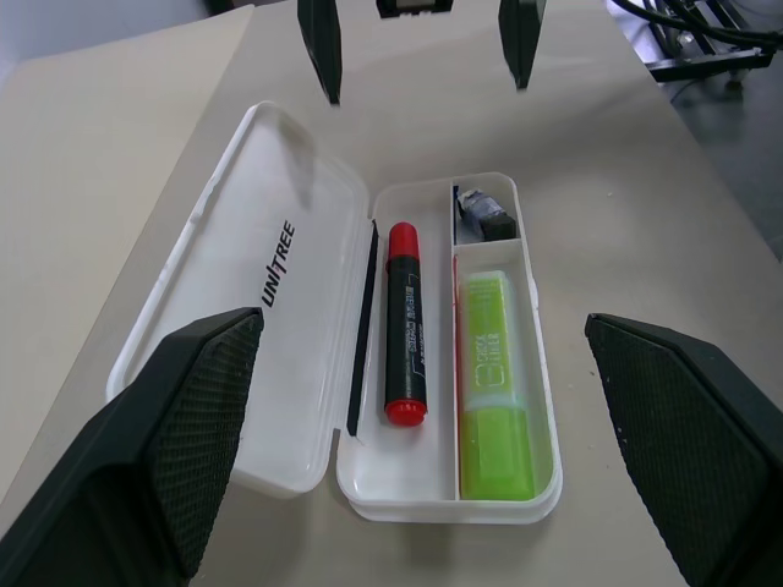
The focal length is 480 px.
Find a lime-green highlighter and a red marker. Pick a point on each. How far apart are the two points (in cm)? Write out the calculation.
Lime-green highlighter: at (496, 383), depth ≈ 21.6 cm
Red marker: at (404, 323), depth ≈ 24.2 cm
Gap across the image ≈ 4.8 cm
Depth gap = 24.2 - 21.6 = 2.6 cm
Straight-line distance = √(gap across the image² + depth gap²) = √(4.8² + 2.6²) = 5.5 cm
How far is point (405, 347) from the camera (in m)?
0.23
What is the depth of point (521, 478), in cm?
18.9
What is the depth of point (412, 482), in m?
0.20
